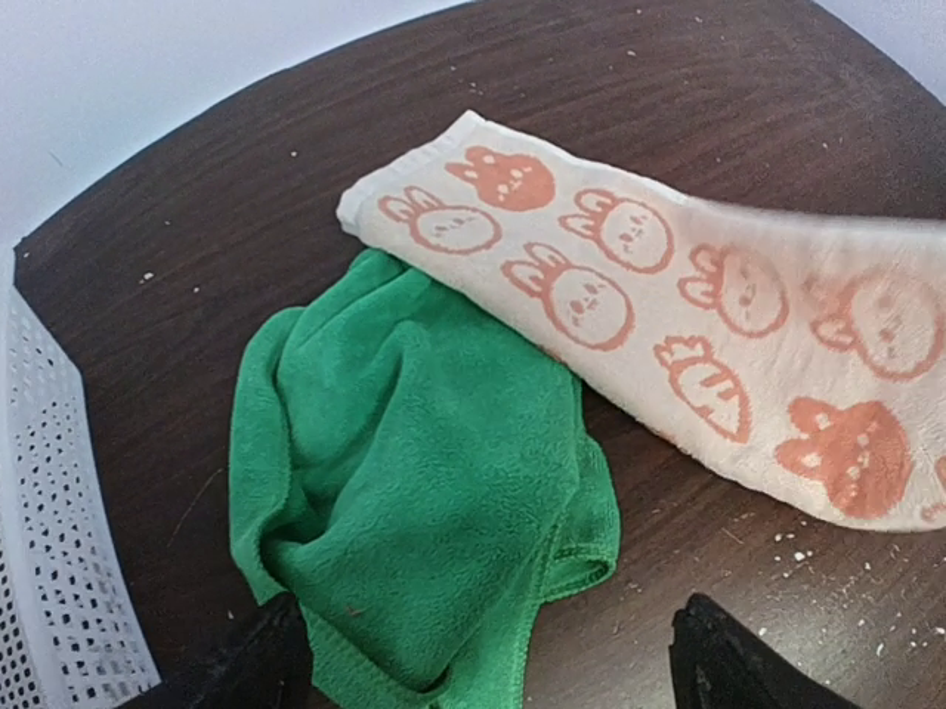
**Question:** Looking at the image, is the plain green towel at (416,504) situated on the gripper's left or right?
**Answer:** Left.

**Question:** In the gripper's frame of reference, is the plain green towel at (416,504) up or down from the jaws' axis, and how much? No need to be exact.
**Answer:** 2 centimeters down.

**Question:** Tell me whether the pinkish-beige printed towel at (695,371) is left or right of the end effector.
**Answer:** Right.

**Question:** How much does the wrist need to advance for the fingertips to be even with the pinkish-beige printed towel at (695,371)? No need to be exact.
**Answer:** About 14 centimeters.

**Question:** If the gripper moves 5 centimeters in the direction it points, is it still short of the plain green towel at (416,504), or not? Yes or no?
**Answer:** Yes.

